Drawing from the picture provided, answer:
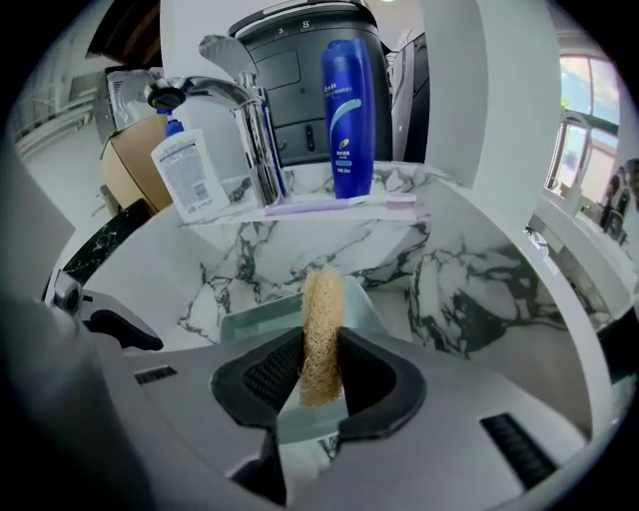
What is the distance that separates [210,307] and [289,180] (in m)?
0.26

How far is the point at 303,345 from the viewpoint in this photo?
10.0cm

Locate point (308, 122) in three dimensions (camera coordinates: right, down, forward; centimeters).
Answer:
(-3.8, -41.7, 38.8)

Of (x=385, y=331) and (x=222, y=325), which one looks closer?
(x=385, y=331)

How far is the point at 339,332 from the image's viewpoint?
9.6 centimetres

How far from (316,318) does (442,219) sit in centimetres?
14.1

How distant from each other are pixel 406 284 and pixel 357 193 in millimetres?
149

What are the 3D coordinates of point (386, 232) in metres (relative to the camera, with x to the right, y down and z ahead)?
(0.072, -0.023, 0.154)

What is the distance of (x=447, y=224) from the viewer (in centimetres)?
10.8

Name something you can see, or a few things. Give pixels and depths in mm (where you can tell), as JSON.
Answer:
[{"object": "pan", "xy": [250, 324], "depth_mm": 199}, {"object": "blue bottle", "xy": [345, 101]}, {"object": "white bottle", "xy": [188, 176], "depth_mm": 169}, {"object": "chrome faucet", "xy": [235, 109]}, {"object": "tan loofah sponge", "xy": [322, 309], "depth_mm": 104}]

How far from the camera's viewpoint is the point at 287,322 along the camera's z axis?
0.658 feet

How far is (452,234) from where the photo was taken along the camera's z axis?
10.2 cm

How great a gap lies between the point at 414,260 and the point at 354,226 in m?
0.09

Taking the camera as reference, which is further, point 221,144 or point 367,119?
point 221,144

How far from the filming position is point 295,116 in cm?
37.9

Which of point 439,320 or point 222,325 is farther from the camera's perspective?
point 222,325

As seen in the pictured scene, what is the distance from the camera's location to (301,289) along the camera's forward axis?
0.25 metres

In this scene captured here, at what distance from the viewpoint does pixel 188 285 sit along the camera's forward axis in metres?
0.24
